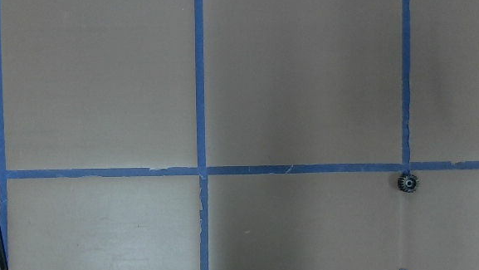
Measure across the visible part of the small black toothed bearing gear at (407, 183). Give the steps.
True size ≈ 2.4 cm
Opposite edges: (398, 183), (418, 183)
Size in the image = 418 - 398 = 20 px
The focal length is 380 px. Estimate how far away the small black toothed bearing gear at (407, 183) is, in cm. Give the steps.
Depth = focal length · true size / size in the image = 380 · 2.4 / 20 = 45.6 cm
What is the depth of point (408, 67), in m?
0.459
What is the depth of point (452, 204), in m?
0.464
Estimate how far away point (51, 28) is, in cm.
45.4
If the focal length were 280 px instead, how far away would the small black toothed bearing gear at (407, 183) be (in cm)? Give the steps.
Depth = focal length · true size / size in the image = 280 · 2.4 / 20 = 33.6 cm
